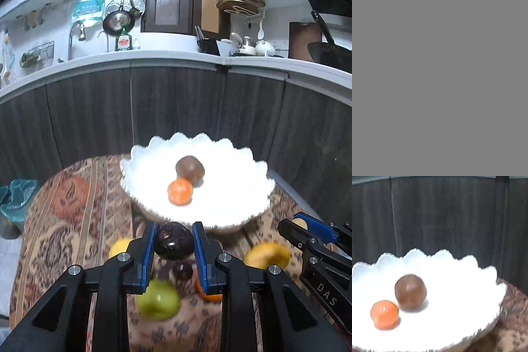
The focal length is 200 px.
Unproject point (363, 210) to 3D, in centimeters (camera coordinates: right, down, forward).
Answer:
(-29.6, -23.1, 74.5)

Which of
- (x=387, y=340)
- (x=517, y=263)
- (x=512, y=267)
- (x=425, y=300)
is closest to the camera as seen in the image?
(x=387, y=340)

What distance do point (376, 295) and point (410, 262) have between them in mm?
98

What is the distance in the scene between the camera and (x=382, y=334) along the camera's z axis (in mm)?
272

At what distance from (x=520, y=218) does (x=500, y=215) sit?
5.87 inches

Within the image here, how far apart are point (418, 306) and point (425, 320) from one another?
0.126 feet

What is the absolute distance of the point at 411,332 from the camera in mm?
278

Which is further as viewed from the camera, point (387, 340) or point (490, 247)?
point (490, 247)

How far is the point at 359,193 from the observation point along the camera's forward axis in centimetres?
71.8

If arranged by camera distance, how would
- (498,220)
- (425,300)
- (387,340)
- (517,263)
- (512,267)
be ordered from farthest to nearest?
1. (498,220)
2. (512,267)
3. (517,263)
4. (425,300)
5. (387,340)

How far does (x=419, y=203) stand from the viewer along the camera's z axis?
2.465ft

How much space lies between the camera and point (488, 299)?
0.29 meters

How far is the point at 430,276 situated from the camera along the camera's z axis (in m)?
0.40

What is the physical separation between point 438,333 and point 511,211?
592 mm

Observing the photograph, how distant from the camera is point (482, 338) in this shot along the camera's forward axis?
269 mm

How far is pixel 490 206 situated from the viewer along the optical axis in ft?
2.51

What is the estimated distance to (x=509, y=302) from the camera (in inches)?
14.22

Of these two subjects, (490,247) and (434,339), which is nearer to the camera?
(434,339)

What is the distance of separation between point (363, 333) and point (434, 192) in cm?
61.1

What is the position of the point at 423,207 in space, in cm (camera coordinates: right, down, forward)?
(-5.9, -22.3, 75.8)

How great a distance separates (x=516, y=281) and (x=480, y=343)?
0.47 metres

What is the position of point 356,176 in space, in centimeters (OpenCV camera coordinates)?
(-30.8, -36.5, 69.0)

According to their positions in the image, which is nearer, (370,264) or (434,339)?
(434,339)
